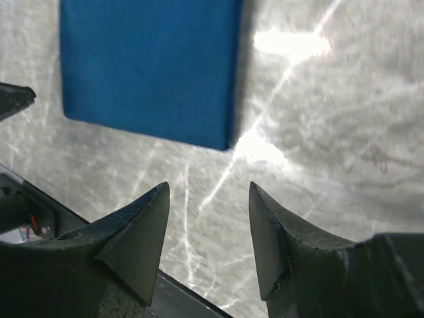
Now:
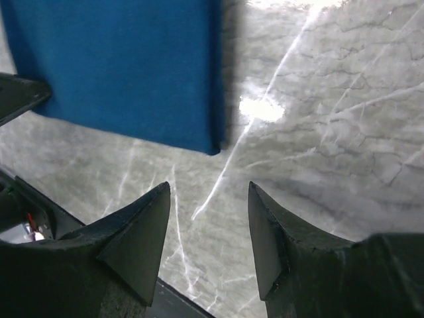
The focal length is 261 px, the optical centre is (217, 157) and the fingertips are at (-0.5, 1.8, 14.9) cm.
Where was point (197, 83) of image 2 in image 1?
[219, 96]
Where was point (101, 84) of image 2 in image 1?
[141, 93]
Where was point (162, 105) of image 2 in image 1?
[189, 110]
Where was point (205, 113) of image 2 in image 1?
[221, 116]
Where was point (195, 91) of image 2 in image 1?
[217, 101]
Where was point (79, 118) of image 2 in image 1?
[113, 120]
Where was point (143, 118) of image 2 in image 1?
[171, 121]
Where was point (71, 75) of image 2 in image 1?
[114, 86]
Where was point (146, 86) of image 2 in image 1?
[178, 96]
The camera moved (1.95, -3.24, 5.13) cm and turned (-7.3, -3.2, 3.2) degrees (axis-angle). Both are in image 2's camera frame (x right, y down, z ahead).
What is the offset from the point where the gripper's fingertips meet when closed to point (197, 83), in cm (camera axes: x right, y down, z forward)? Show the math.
In image 1: (219, 96)
Lens distortion: small
With the camera's turn undone = (219, 96) rotated by (7.3, 3.2, -3.2) degrees = (229, 59)
Shift in x = 229 - 197 = 32 px
Pixels from centre = 229 - 217 = 12 px
Depth = (focal length · move right - pixels from centre · move ahead) / shift = (261 · 1.95 - 12 · 5.13) / 32 = (508.95 - 61.56) / 32 = 447.39 / 32 = 14.0 cm
Right of the camera = (x - centre x) · depth / focal length = (197 - 217) · 14.0 / 261 = -1.1 cm
Down from the camera = (y - centre y) · depth / focal length = (83 - 157) · 14.0 / 261 = -4.0 cm
From the fingertips = (right, down, depth) - fingertips = (-1.1, -4.0, 14.0) - (-0.5, 1.8, 14.9) = (-0.6, -5.8, -0.9) cm
Between the fingers? no
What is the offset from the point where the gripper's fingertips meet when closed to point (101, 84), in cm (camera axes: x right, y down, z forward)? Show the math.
In image 1: (141, 93)
Lens distortion: small
With the camera's turn undone = (141, 93) rotated by (7.3, 3.2, -3.2) degrees = (149, 62)
Shift in x = 149 - 101 = 48 px
Pixels from centre = 149 - 217 = -68 px
Depth = (focal length · move right - pixels from centre · move ahead) / shift = (261 · 1.95 - (-68) · 5.13) / 48 = (508.95 - (-348.84)) / 48 = 857.79 / 48 = 17.9 cm
Right of the camera = (x - centre x) · depth / focal length = (101 - 217) · 17.9 / 261 = -8.0 cm
Down from the camera = (y - centre y) · depth / focal length = (84 - 157) · 17.9 / 261 = -5.0 cm
From the fingertips = (right, down, depth) - fingertips = (-8.0, -5.0, 17.9) - (-0.5, 1.8, 14.9) = (-7.5, -6.8, 3.0) cm
Between the fingers? no
